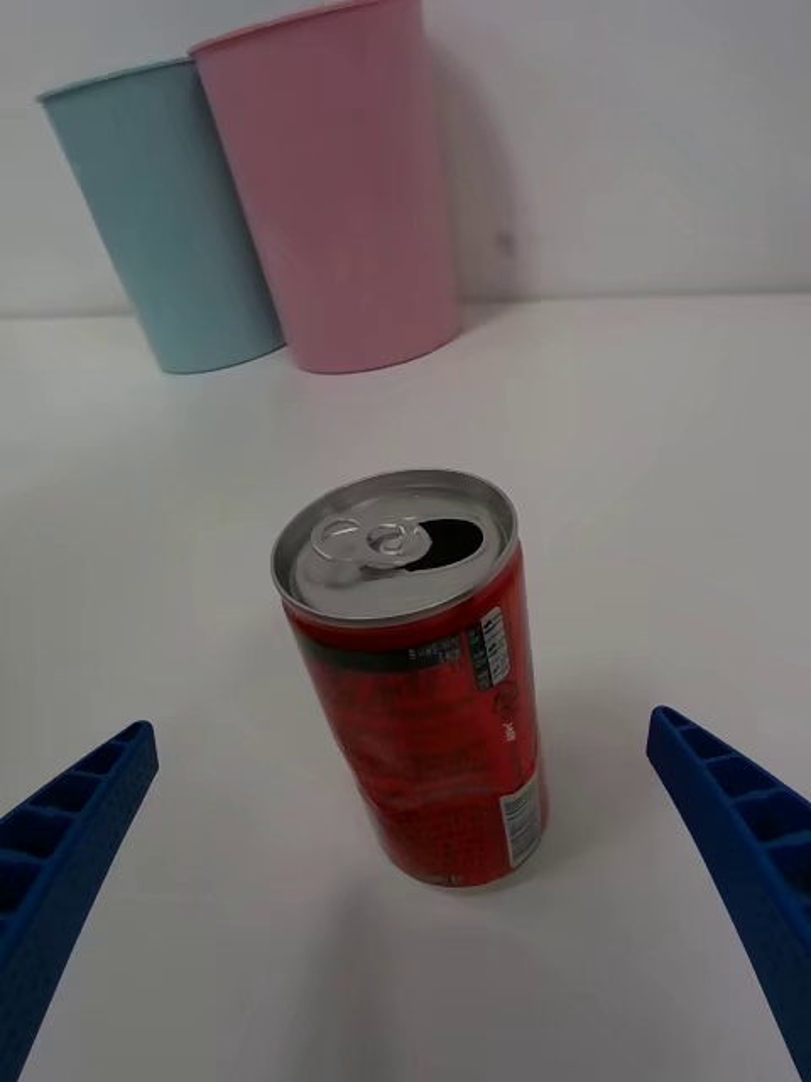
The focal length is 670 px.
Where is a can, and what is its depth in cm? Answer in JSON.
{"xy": [413, 626], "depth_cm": 12.3}
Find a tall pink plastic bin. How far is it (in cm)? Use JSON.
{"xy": [333, 153], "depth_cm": 42.5}
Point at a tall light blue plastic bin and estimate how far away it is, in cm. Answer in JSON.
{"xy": [151, 163], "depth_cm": 49.3}
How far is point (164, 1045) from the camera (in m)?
0.163
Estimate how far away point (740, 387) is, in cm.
37.4
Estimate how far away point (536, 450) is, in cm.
36.3
